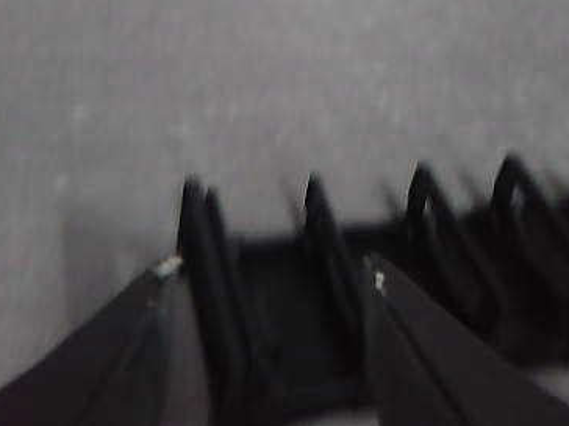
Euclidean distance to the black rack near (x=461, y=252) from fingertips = 30.8 centimetres.
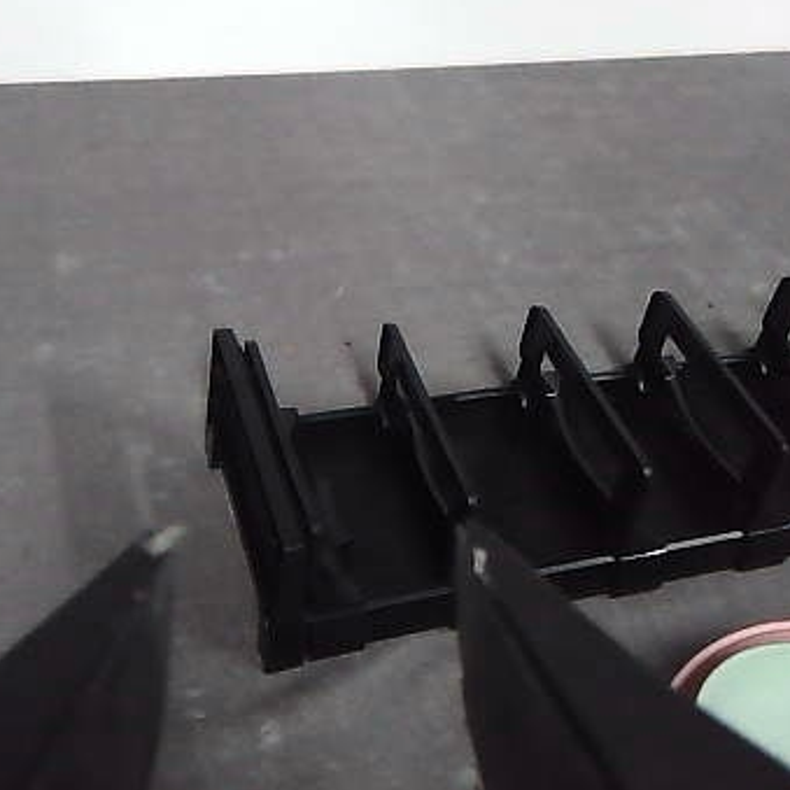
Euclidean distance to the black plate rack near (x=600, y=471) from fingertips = 37.2 centimetres.
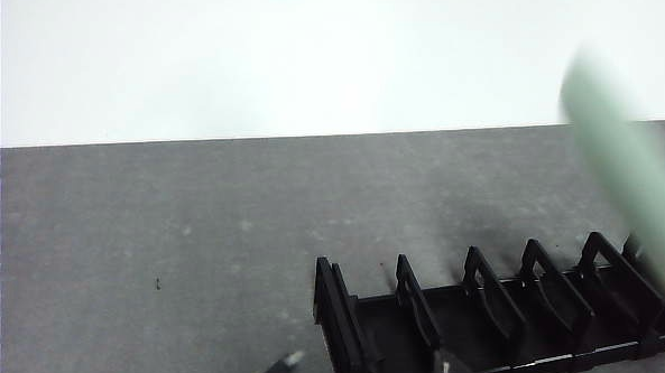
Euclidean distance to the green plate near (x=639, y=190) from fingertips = 22.7 centimetres.
